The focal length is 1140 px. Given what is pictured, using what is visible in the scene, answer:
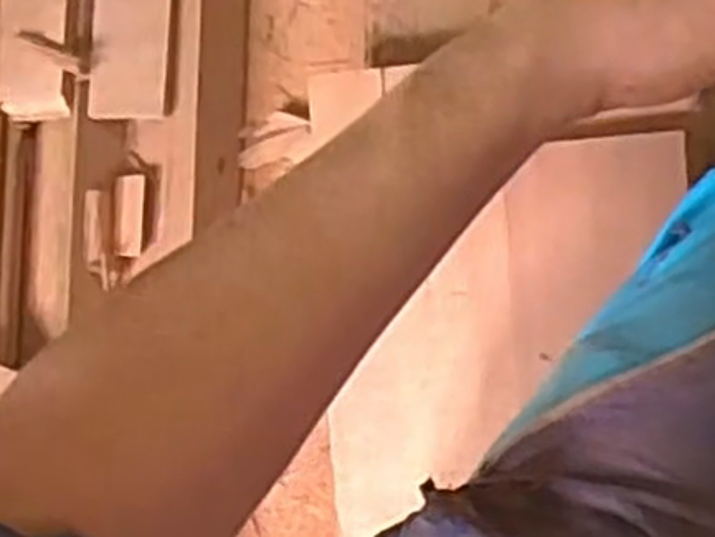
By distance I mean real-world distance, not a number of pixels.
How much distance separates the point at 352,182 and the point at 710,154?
0.942ft

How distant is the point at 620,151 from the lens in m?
0.570

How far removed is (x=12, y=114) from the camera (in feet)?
2.335

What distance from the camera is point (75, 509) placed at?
31.8 centimetres

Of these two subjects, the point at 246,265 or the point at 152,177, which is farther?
the point at 152,177

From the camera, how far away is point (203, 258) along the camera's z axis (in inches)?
13.60

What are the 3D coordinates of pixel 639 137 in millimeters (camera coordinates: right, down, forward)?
(140, -64, 569)

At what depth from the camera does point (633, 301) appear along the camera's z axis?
0.528m

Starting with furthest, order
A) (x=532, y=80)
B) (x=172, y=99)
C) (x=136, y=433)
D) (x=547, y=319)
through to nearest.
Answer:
(x=172, y=99)
(x=547, y=319)
(x=532, y=80)
(x=136, y=433)

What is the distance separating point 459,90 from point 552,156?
0.736ft

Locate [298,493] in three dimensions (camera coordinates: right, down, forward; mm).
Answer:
(-36, 135, 679)

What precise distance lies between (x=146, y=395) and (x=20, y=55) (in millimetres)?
433

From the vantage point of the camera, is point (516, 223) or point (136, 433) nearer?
point (136, 433)

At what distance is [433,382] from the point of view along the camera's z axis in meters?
0.588

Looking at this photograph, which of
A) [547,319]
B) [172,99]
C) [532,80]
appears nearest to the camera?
[532,80]

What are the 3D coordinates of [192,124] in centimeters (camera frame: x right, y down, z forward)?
(-9.9, -8.6, 69.5)

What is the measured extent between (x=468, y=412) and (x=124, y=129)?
289mm

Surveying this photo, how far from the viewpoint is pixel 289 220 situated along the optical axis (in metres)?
0.350

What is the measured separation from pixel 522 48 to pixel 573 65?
0.056 ft

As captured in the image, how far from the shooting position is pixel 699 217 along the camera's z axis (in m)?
0.548

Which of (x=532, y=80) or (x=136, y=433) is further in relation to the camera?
(x=532, y=80)

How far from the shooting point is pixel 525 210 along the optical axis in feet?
1.903

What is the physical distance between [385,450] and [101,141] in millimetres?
268
